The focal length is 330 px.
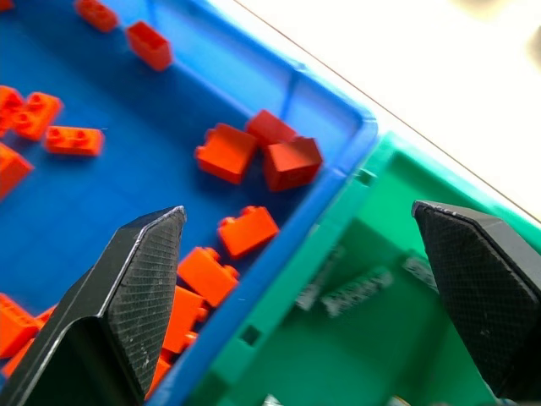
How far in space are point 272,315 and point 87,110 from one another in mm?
196

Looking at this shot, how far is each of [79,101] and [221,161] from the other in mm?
117

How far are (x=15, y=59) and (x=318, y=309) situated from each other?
0.905ft

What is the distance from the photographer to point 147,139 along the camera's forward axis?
0.760 ft

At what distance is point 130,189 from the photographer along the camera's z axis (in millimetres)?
216

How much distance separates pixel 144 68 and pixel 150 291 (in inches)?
8.93

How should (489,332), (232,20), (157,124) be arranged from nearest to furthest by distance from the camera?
1. (489,332)
2. (232,20)
3. (157,124)

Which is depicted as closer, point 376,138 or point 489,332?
point 489,332

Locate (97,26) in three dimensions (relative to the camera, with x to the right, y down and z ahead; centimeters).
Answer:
(-13.1, -13.6, 25.6)

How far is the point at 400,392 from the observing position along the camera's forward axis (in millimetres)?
184

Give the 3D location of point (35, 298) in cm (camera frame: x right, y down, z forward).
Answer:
(-12.9, 5.3, 18.5)

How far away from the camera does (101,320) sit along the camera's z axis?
55 millimetres

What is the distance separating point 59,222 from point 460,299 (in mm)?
213

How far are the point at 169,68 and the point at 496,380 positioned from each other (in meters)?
0.261

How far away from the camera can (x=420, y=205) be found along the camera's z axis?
9.8 cm

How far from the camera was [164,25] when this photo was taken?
0.776 ft

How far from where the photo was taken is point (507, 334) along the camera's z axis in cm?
6.2

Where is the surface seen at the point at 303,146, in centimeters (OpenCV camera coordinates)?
(2.3, -3.5, 20.8)

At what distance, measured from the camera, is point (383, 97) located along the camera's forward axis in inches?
10.31

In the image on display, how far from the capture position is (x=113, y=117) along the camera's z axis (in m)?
0.234

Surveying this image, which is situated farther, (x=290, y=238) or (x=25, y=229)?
(x=25, y=229)

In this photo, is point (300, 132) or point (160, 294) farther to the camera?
point (300, 132)

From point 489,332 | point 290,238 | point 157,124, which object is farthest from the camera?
point 157,124
